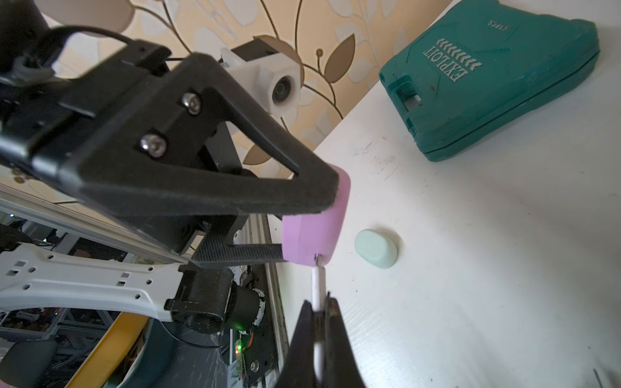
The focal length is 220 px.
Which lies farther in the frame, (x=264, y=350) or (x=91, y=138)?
(x=264, y=350)

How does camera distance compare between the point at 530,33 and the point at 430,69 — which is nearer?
the point at 530,33

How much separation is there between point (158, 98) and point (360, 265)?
29.4 cm

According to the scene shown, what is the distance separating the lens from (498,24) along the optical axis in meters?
0.286

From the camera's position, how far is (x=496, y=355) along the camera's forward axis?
18.6 cm

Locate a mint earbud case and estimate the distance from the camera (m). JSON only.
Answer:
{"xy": [376, 247], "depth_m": 0.283}

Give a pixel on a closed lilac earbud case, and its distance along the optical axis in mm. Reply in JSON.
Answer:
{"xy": [312, 231], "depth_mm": 95}

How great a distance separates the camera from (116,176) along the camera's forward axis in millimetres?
71

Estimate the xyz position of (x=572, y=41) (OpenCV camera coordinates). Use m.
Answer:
(0.258, -0.140, 0.218)

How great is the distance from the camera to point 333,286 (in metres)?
0.325

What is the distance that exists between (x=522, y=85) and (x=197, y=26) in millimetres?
529

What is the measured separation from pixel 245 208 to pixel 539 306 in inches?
9.89

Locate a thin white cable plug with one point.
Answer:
(317,282)

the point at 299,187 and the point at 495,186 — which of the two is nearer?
the point at 299,187

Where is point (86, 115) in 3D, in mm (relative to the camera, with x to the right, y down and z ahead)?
(-85, -26, 80)

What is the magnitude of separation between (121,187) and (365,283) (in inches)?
11.21

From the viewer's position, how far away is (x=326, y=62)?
51.8 cm

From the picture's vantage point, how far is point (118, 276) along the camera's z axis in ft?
0.921

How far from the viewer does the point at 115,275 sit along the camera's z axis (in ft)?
0.919

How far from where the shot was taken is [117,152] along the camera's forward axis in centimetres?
7.2
